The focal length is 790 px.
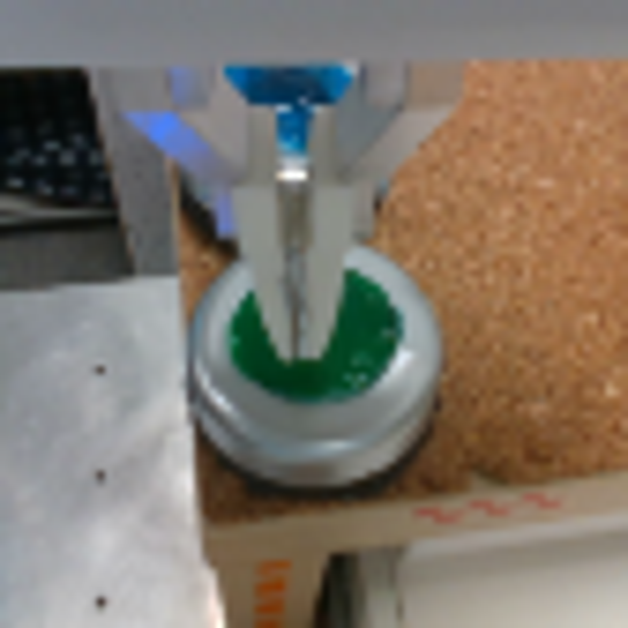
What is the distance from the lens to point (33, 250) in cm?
168.8

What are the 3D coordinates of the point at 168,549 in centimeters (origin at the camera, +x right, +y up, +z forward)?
(-12.4, -19.0, 64.1)

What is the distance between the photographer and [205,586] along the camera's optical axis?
0.63m

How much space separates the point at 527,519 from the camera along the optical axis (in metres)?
0.25

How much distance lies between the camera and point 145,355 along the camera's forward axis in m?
0.74

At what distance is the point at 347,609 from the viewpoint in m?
0.35

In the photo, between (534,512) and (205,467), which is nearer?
(205,467)

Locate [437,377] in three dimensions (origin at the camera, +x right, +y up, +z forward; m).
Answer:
(0.030, -0.016, 0.204)

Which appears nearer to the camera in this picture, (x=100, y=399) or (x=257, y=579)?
(x=257, y=579)

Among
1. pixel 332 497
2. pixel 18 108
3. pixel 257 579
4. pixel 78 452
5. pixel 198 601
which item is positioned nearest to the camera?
pixel 332 497

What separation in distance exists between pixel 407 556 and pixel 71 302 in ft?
1.75

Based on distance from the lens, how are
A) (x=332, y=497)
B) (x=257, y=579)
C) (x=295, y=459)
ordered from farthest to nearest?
(x=257, y=579), (x=332, y=497), (x=295, y=459)

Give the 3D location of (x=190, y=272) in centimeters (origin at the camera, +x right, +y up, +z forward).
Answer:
(-4.3, 1.4, 25.6)

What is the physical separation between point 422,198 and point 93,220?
1.53 metres

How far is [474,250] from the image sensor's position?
10.52 inches

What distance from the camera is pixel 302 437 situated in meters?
0.19

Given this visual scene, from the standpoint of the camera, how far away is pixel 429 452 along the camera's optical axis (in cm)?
22.7

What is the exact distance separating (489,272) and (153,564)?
470 millimetres

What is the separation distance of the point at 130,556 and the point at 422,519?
1.518ft

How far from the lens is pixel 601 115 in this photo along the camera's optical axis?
305mm

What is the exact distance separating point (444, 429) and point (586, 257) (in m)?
0.08

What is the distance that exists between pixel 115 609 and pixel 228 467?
45.6 centimetres

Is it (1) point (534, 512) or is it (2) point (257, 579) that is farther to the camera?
(2) point (257, 579)
